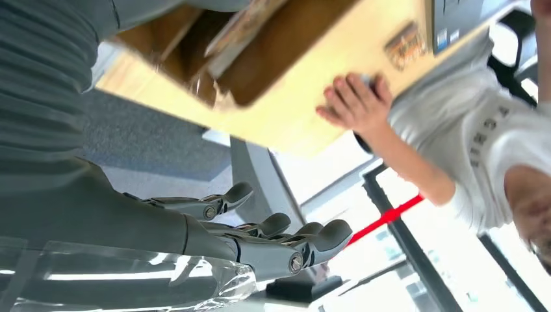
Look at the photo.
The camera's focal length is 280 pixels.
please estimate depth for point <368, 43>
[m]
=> It's 0.421m away.
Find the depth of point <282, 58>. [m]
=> Point <282, 58> sits about 0.191m away.
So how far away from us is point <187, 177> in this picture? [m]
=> Maybe 1.917m.
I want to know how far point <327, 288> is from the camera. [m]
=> The camera is 1.144m from point <327, 288>.
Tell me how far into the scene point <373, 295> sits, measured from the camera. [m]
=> Maybe 3.293m.
